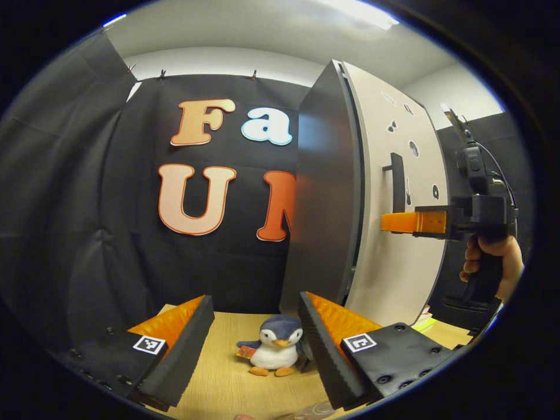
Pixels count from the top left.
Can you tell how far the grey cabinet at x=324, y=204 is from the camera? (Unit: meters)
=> That's 0.407 meters.
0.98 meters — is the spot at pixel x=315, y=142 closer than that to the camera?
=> Yes.
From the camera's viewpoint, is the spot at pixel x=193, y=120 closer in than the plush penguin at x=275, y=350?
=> No.
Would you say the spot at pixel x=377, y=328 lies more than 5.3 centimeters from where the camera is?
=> Yes.
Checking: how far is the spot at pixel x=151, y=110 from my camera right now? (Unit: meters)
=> Estimated at 0.623 meters.
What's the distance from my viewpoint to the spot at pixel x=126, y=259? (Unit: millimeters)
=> 564 millimeters, roughly.
